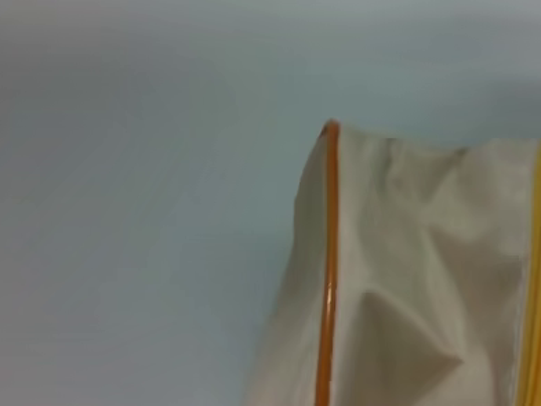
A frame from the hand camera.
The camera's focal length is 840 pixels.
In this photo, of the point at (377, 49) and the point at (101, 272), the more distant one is the point at (377, 49).
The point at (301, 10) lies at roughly 615mm from the camera.
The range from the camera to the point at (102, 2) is 643mm.
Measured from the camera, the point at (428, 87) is 522mm away.
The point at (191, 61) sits 563mm from the camera.
